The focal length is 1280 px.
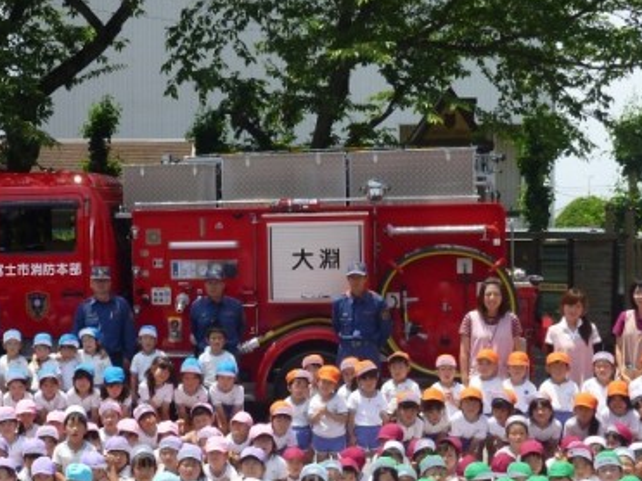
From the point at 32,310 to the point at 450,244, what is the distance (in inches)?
161

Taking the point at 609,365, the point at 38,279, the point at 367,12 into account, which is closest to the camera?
the point at 609,365

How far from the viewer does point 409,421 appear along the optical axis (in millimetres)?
9967

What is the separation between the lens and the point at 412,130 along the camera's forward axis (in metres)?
18.4

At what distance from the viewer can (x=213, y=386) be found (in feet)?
36.1

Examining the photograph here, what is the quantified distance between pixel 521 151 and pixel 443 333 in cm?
1106

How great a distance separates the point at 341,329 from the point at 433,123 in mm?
5420

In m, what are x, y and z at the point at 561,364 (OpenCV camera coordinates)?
(1.87, 0.97, 10.27)

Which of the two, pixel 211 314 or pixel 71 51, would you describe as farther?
pixel 71 51

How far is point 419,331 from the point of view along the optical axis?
40.2 ft

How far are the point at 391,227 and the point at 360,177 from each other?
1.97ft

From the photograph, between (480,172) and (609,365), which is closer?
(609,365)

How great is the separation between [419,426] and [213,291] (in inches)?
109

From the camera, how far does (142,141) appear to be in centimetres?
2936

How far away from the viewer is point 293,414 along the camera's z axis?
1016 centimetres

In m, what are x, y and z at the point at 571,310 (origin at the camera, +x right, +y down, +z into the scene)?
(2.07, 0.59, 10.93)

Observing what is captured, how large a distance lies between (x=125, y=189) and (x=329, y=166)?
204 cm

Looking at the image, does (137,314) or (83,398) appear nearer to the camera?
(83,398)

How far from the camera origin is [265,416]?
12617 mm

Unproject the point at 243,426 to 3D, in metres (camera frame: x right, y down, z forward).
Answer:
(-0.59, 1.42, 9.75)

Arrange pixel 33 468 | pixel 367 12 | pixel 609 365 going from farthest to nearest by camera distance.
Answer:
pixel 367 12 → pixel 609 365 → pixel 33 468

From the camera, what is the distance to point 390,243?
12.3 m

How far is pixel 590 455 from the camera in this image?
8755 millimetres
